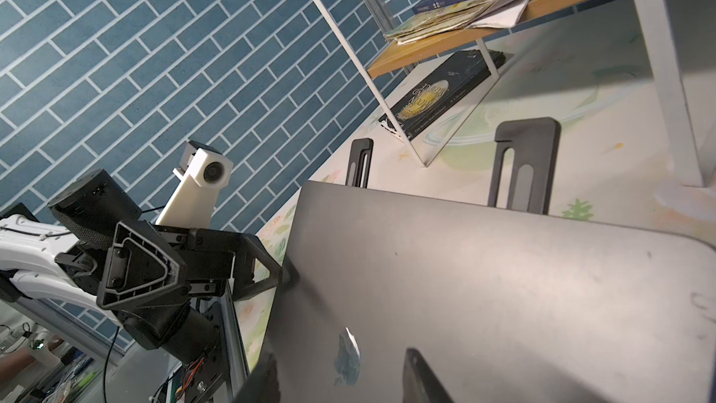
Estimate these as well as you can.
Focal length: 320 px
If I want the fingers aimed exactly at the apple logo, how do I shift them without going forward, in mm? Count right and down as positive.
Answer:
[9, 99]
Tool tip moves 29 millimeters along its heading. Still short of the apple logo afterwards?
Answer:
Yes
